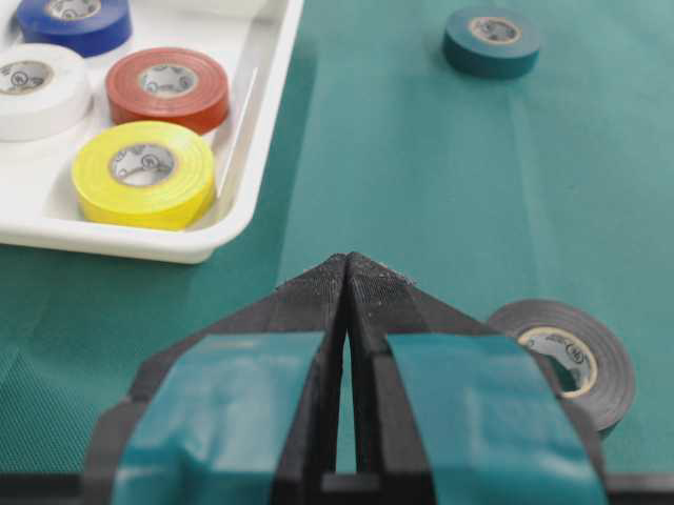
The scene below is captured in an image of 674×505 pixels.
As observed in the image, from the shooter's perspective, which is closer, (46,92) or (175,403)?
(175,403)

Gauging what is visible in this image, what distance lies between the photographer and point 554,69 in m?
0.470

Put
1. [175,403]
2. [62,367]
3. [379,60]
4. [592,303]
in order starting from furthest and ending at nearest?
[379,60]
[592,303]
[62,367]
[175,403]

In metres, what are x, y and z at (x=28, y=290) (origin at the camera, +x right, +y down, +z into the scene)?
(-0.134, 0.019, 0.302)

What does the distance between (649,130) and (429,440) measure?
423 mm

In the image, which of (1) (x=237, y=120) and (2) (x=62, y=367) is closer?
(2) (x=62, y=367)

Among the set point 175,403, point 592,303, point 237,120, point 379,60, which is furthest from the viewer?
point 379,60

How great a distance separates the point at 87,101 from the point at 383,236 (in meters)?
0.192

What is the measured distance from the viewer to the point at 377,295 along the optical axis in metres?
0.113

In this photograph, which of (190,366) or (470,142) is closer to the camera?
(190,366)

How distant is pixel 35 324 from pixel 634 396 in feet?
0.827

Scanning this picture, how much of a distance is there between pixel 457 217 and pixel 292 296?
10.09 inches

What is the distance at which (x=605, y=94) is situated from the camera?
0.454 meters

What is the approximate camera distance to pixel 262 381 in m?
0.076

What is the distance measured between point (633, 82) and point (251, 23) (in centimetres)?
27.3

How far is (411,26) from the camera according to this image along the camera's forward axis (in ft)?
1.622

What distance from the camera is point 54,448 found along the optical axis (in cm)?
25.2

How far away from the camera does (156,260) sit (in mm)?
320

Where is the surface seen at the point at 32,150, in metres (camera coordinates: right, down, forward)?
(-0.160, -0.053, 0.365)

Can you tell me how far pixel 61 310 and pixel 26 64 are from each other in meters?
0.157

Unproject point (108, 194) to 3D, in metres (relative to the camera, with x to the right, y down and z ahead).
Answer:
(-0.101, -0.025, 0.312)

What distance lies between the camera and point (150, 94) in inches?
14.56

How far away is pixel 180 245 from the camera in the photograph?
28.7cm
